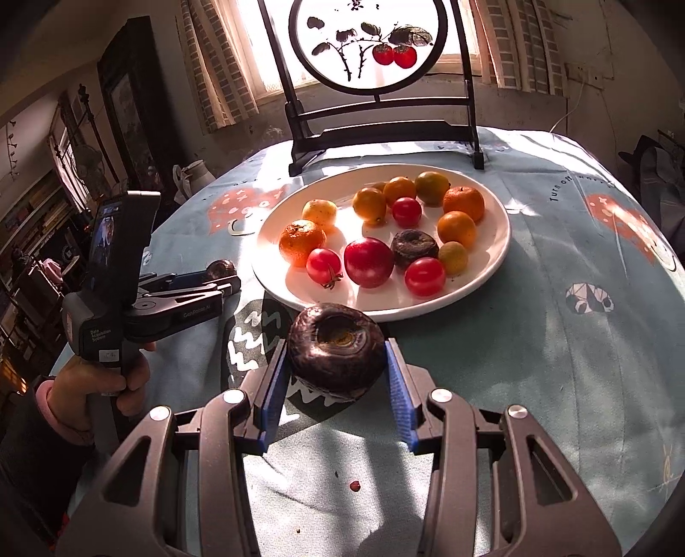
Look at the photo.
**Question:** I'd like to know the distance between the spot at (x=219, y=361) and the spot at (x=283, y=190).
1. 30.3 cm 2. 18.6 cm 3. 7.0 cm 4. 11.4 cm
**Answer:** 1

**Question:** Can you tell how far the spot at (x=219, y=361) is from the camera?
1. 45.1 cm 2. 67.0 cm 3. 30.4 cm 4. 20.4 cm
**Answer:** 4

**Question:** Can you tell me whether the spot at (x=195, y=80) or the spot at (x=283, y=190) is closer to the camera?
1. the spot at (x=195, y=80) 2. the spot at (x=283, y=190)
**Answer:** 2

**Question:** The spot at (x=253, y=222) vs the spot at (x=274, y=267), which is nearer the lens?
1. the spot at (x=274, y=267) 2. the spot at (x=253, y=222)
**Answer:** 1

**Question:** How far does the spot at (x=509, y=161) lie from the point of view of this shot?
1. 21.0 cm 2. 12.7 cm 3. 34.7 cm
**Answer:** 3

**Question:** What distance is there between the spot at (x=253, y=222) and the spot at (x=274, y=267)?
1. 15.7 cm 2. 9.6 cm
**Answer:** 1

